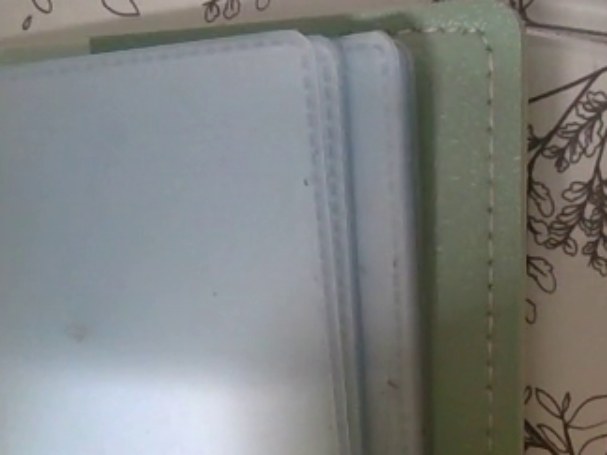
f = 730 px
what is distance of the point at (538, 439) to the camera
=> 0.086 m
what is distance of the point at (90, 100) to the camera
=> 0.110 m
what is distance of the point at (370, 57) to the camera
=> 0.091 m
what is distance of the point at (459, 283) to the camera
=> 0.087 m
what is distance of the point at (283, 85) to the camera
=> 0.096 m
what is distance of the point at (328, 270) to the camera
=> 0.091 m
